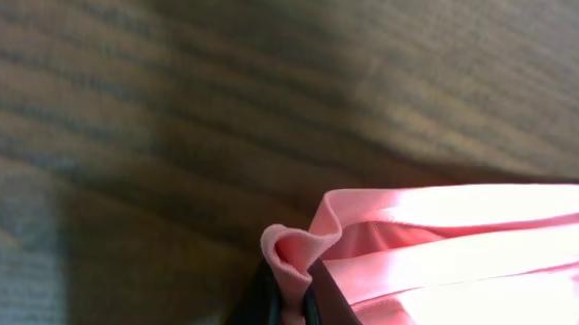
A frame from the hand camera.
Question: For this image, is pixel (540, 35) less than 200 mm away from the camera? (Y/N)
Answer: Y

Question: Which is nearer to us in this shot, pixel (207, 104) or pixel (551, 28)? Use a full sentence.
Answer: Of pixel (207, 104) and pixel (551, 28), nearest the camera position is pixel (207, 104).

Question: Can you estimate how far pixel (551, 28) is from pixel (540, 35)? Use a full sentence.
Answer: From pixel (540, 35) to pixel (551, 28) it is 9 mm.

Question: Depth to pixel (47, 27), please. Use a full sentence.
Answer: The image puts pixel (47, 27) at a depth of 89 mm.

Question: need distance pixel (24, 200) to pixel (60, 7)
Use a full sentence.
Answer: In the real scene, pixel (24, 200) and pixel (60, 7) are separated by 53 mm, point to point.

Question: depth from camera for pixel (116, 254)
Use a full sentence.
Answer: The distance between the camera and pixel (116, 254) comes out to 94 mm.

Question: distance camera pixel (60, 7)
Use a full sentence.
Answer: The distance between the lens and pixel (60, 7) is 90 mm.

